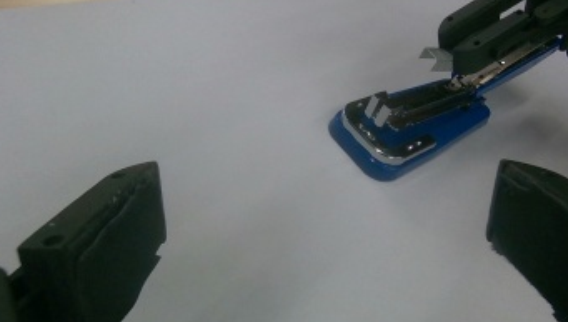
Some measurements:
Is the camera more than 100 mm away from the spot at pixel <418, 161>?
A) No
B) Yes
B
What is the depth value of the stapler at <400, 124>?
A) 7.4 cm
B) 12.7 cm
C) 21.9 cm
C
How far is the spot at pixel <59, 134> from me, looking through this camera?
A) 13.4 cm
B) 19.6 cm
B
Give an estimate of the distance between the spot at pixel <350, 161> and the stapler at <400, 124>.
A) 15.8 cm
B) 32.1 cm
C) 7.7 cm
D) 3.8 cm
D
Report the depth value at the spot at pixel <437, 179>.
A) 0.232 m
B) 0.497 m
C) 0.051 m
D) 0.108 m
A
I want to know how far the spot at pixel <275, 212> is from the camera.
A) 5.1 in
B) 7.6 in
B
